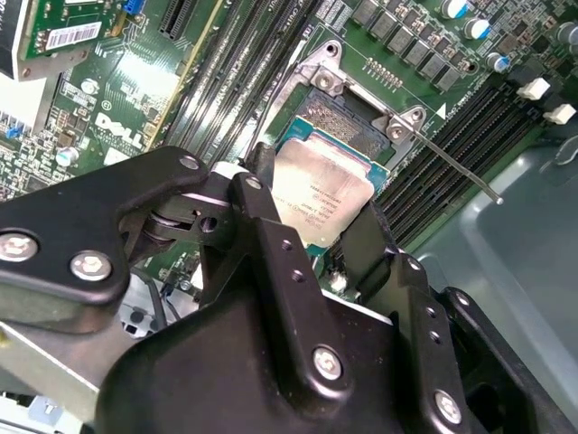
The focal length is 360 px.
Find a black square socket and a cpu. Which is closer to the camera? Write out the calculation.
Black square socket: pixel (348, 122), depth ≈ 18.7 cm
Cpu: pixel (321, 202), depth ≈ 14.8 cm
Comparison: 14.8 < 18.7
Closer to the camera: cpu
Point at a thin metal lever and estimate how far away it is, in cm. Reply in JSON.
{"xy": [461, 166], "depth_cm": 19.5}
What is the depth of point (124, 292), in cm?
6.2
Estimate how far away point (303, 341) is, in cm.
6.3
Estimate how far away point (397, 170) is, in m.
0.204
